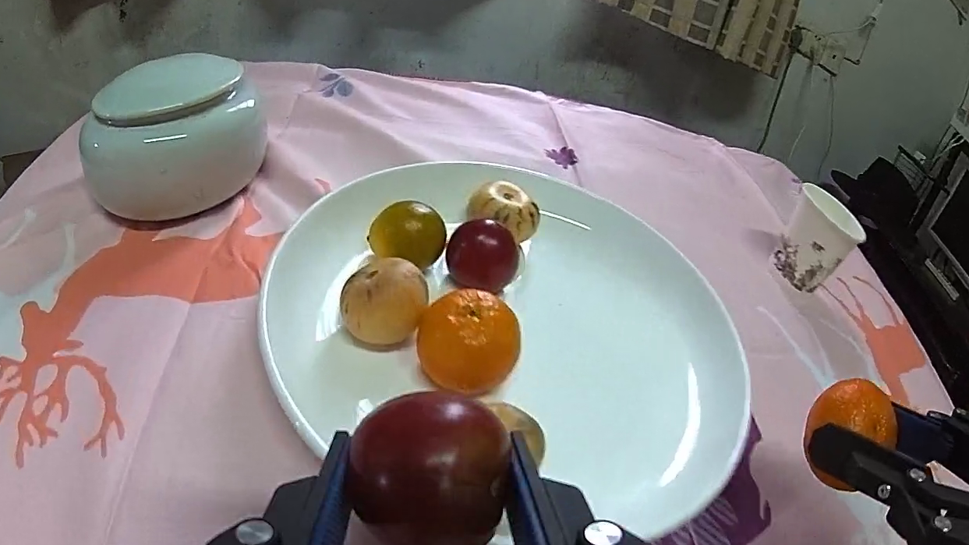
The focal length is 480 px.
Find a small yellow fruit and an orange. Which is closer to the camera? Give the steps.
Small yellow fruit: at (502, 204), depth ≈ 27.7 cm
Orange: at (467, 334), depth ≈ 19.9 cm
Depths: 19.9 < 27.7
Answer: orange
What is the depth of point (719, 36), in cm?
64.4
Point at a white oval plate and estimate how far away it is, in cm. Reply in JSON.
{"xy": [631, 376], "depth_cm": 24.1}
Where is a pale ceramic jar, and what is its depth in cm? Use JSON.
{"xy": [173, 137], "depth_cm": 24.3}
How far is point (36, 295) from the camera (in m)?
0.217
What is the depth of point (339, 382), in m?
0.211
